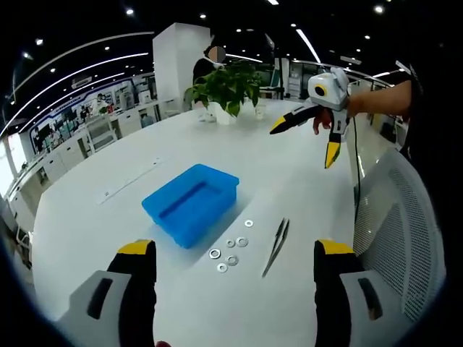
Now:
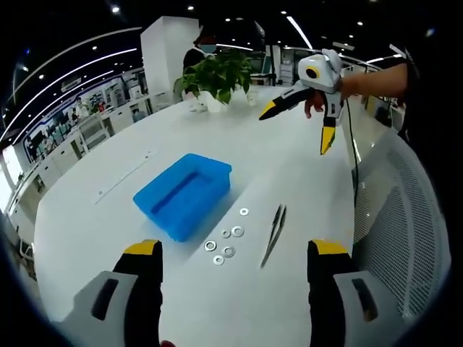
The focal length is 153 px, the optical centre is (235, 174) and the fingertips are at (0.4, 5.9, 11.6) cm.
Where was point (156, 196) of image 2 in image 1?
[165, 203]
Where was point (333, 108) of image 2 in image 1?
[339, 125]
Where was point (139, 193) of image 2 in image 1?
[148, 198]
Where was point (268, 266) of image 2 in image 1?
[270, 275]
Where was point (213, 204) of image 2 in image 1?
[219, 214]
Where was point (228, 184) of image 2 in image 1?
[234, 196]
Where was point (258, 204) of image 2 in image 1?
[263, 216]
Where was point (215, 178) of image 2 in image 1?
[222, 189]
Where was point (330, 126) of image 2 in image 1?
[336, 142]
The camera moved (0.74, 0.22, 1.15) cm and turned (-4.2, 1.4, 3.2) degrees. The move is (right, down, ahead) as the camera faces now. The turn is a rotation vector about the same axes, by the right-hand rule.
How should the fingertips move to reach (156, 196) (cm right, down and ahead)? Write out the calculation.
Same point in image 1: (165, 203)
Lens distortion: small
Without the rotation = (165, 203) rotated by (4.2, -1.4, -3.2) degrees = (163, 196)
Disparity in x = 163 - 156 = 7 px, too small to triangulate
Depth by eye ~ 28.2 cm
Right of the camera ~ -16.0 cm
Down from the camera ~ 4.6 cm
Offset = (right, down, depth) - fingertips = (-16.0, 4.6, 28.2) - (0.4, 5.9, 11.6) = (-16.4, -1.3, 16.6) cm
Is that point where the fingertips would close? no
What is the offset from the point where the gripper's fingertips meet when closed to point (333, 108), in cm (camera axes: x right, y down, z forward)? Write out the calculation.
Same point in image 1: (339, 125)
Lens distortion: too large to triangulate
Depth by eye ~ 21.5 cm
Right of the camera ~ 17.7 cm
Down from the camera ~ -11.8 cm
Offset = (right, down, depth) - fingertips = (17.7, -11.8, 21.5) - (0.4, 5.9, 11.6) = (17.3, -17.7, 9.9) cm
Is that point where the fingertips would close? no
